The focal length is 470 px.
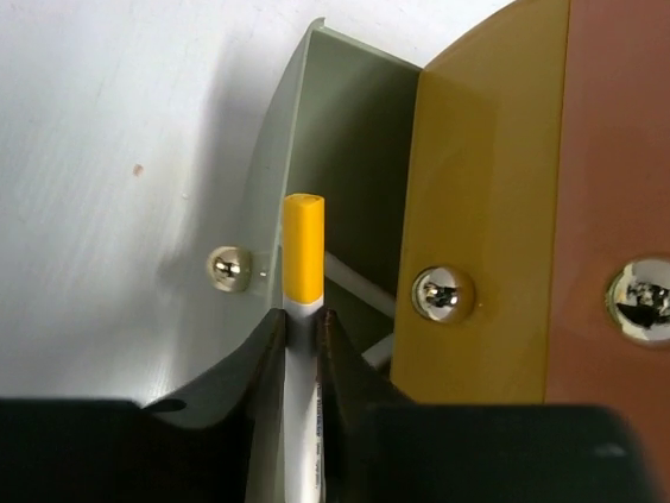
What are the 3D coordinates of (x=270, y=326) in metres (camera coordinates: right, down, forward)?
(-0.018, 0.021, 0.127)

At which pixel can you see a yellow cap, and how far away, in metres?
(304, 252), 0.135 metres

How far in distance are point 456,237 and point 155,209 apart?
0.549 ft

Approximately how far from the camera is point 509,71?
0.561 feet

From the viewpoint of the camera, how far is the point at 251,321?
0.198 metres

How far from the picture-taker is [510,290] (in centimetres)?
15.2

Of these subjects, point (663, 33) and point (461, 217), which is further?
point (461, 217)

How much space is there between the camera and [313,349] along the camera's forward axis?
146 mm

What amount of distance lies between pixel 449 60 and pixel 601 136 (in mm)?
90

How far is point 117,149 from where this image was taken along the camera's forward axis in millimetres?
251

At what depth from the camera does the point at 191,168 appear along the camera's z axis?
26.8cm

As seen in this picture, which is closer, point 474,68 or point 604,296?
point 604,296

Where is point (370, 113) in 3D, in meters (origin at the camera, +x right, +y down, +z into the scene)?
(0.018, -0.070, 0.240)

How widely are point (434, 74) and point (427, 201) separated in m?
0.061

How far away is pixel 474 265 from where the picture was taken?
0.552 feet

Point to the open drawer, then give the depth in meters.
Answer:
(353, 155), 0.257 meters

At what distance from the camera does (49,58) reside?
0.239 m

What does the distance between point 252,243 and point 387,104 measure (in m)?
0.097

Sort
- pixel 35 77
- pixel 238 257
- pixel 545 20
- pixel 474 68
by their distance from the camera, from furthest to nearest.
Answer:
pixel 35 77 → pixel 238 257 → pixel 474 68 → pixel 545 20
